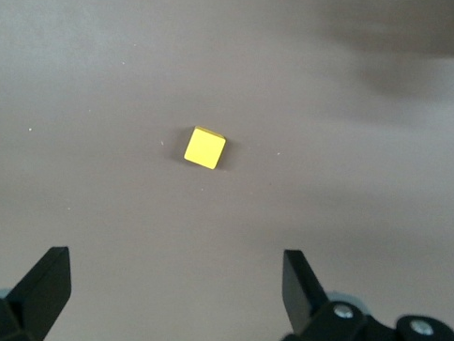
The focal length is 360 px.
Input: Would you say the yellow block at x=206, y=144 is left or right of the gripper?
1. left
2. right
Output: 2
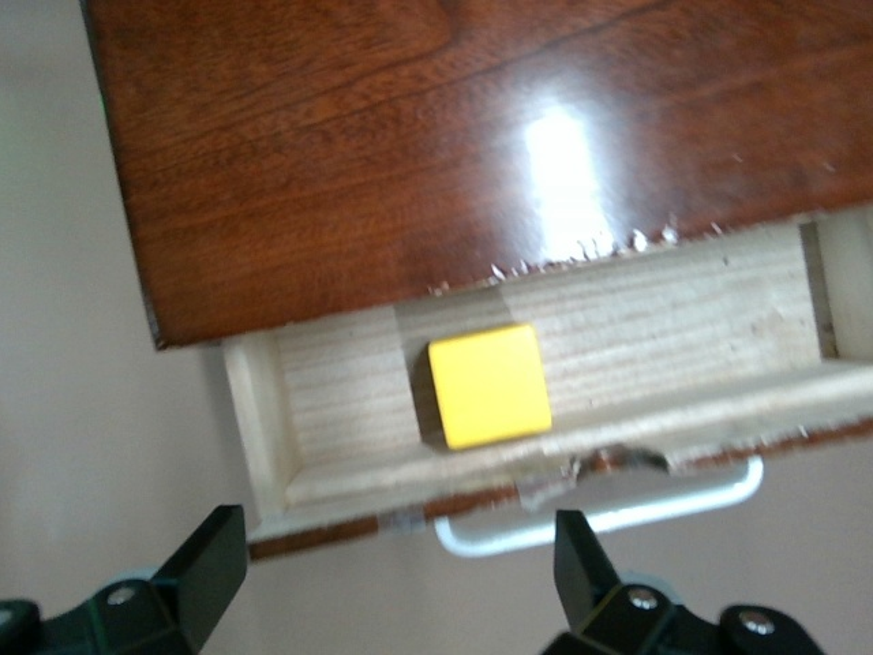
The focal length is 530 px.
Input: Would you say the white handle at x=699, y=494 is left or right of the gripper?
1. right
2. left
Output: 1
